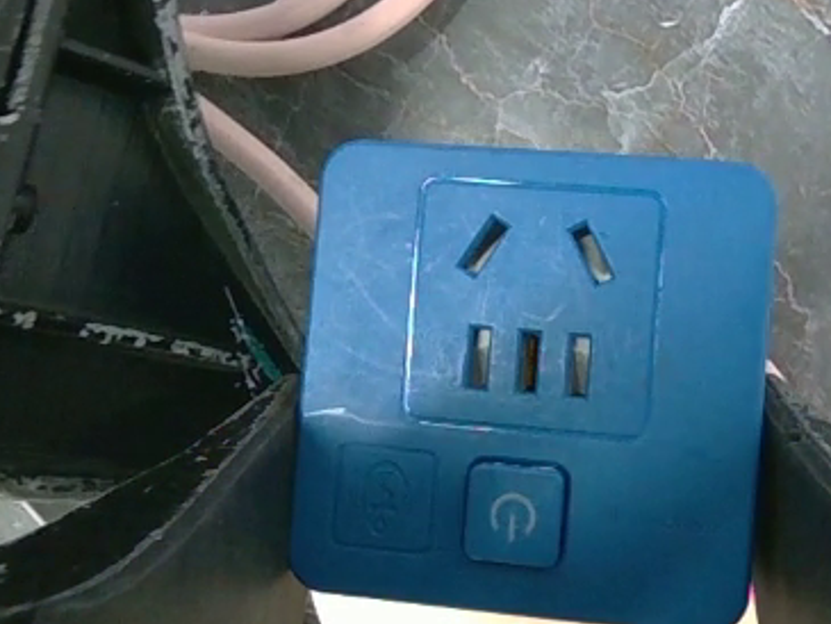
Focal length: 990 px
What distance is the blue square plug adapter at x=536, y=338 from the camera at?
Answer: ~4.9 inches
The blue square plug adapter at x=536, y=338: how wide?
Answer: ~2.3 inches
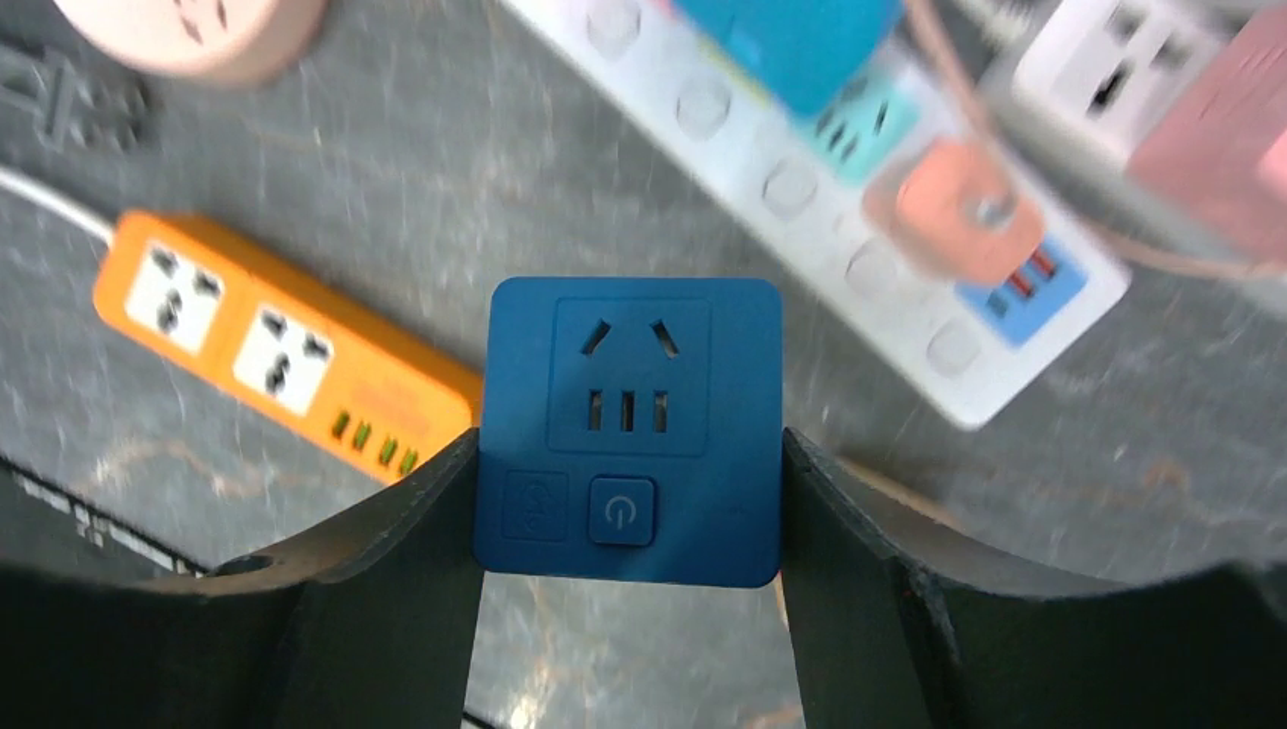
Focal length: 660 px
What distance is the white power strip at x=703, y=113 from the camera at?
Answer: ~9.1 inches
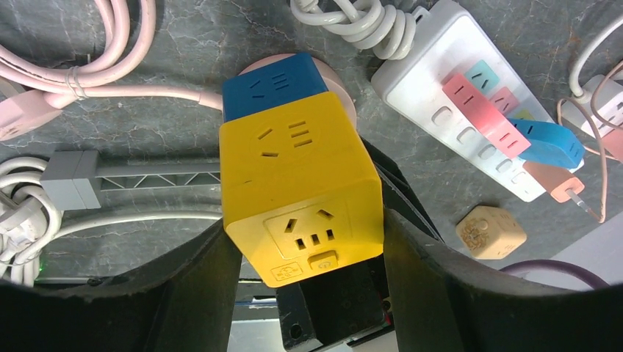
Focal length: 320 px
What distance is the white power strip at x=452, y=50 from the camera at?
Answer: ~8.6 inches
